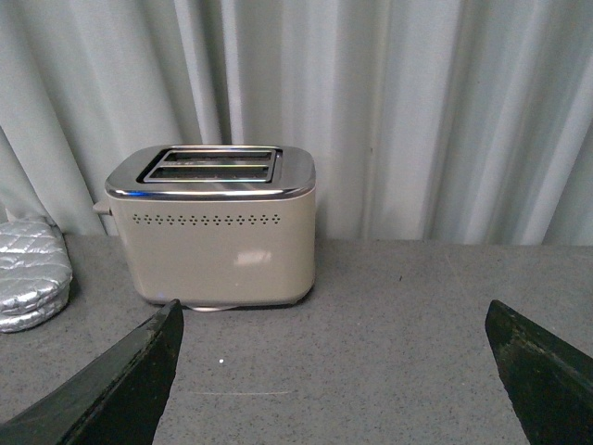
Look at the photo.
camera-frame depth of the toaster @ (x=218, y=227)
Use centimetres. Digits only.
42.1
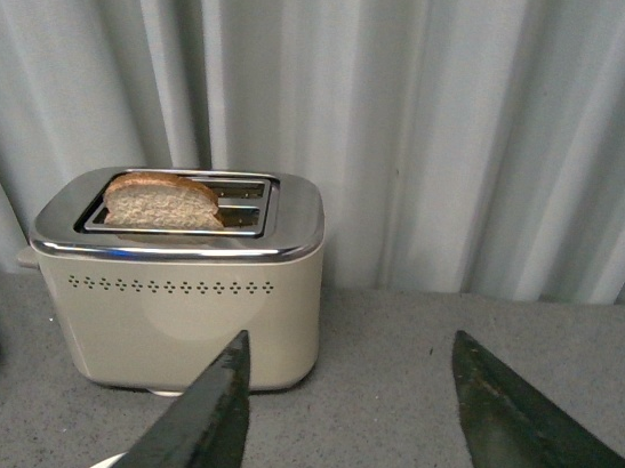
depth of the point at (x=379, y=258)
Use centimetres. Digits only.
64.0
